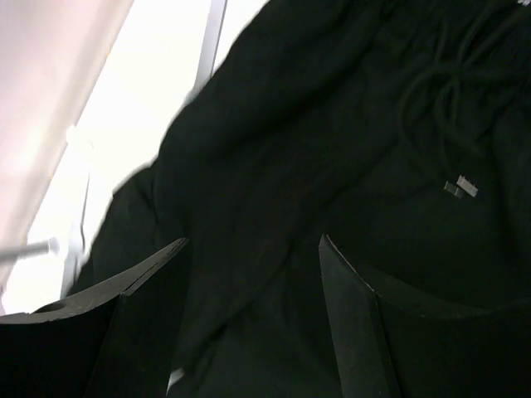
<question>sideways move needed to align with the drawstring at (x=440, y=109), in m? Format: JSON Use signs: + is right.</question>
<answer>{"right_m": 0.13}</answer>
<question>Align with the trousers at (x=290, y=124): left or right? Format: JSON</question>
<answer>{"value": "right"}</answer>
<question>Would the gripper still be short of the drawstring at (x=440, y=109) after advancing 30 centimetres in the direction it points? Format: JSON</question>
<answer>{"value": false}</answer>
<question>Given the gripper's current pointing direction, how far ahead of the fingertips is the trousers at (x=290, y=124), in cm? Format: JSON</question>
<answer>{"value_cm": 15}</answer>
